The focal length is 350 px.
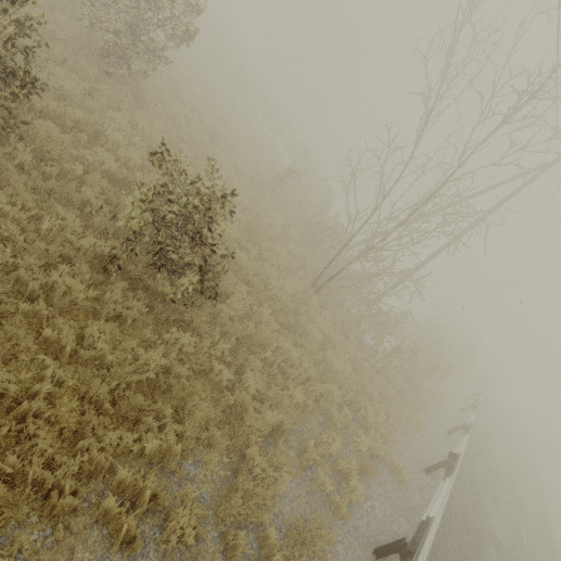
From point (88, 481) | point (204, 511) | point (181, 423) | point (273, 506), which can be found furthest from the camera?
point (273, 506)

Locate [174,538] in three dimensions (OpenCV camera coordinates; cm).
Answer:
(-117, 287, 405)

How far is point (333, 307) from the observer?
1315cm

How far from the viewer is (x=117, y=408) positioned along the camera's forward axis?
16.4 ft

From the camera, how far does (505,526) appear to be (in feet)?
42.1

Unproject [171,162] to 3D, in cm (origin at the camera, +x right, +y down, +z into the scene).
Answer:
(-195, -215, 631)

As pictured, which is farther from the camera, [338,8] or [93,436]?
[338,8]

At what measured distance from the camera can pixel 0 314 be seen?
4.60 m

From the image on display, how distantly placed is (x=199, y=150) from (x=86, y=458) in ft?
33.8

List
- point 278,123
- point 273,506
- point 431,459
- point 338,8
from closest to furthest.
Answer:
point 273,506, point 431,459, point 278,123, point 338,8

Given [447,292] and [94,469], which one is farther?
[447,292]

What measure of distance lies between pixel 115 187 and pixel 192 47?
1940cm

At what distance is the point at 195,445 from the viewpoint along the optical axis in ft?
18.4

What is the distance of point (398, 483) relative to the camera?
30.9 feet

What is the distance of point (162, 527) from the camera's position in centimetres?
409

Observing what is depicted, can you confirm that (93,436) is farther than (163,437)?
No

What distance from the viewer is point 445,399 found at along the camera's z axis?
1863cm

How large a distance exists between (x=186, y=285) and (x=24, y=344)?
2.54m

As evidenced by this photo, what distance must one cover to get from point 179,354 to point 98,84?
804 cm

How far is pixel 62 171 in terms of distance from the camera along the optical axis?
23.0 ft
